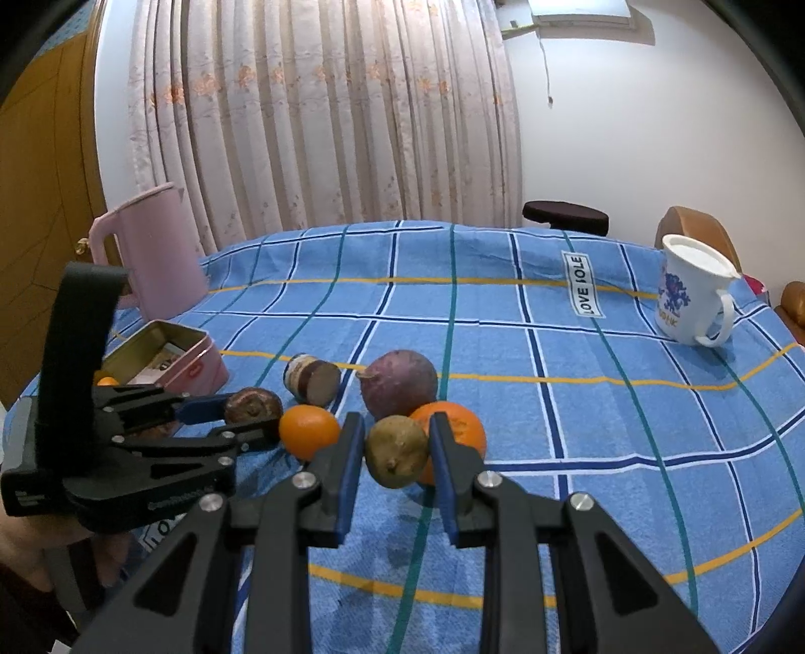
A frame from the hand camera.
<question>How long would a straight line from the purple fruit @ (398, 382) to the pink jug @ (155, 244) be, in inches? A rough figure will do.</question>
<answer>Straight line: 18 inches.</answer>
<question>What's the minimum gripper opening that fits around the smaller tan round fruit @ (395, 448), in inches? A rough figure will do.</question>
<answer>Something like 1 inch.</answer>
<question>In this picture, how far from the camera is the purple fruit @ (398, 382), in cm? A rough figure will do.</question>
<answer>Around 17 centimetres.</answer>
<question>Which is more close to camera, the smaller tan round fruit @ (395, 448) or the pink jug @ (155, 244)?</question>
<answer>The smaller tan round fruit is nearer.</answer>
